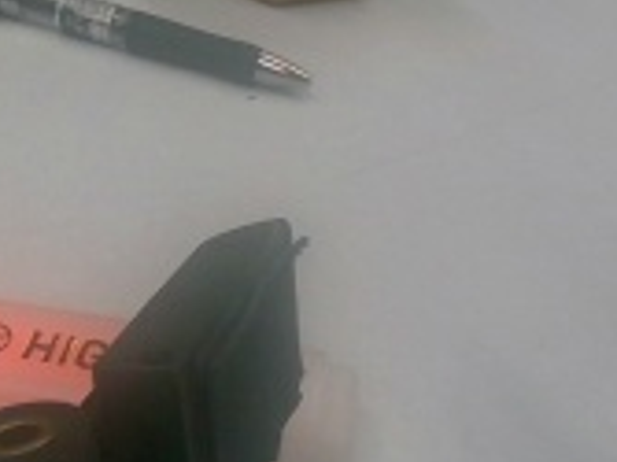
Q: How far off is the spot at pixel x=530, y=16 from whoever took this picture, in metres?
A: 0.337 metres
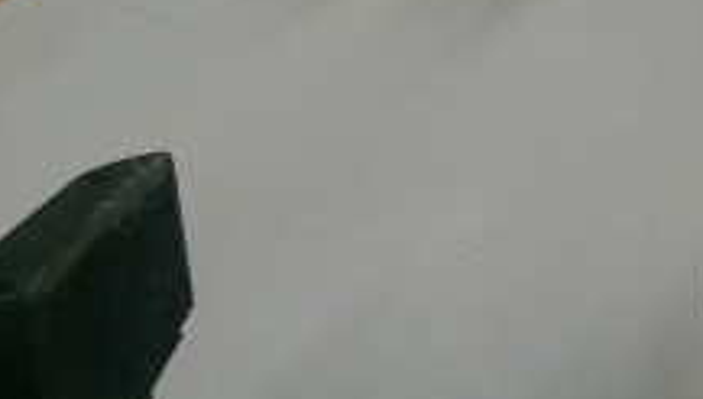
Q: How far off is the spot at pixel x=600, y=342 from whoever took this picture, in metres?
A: 0.146 metres
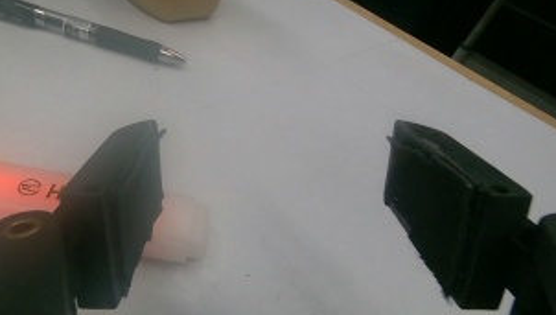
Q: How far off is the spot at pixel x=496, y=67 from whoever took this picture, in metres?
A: 1.561 metres
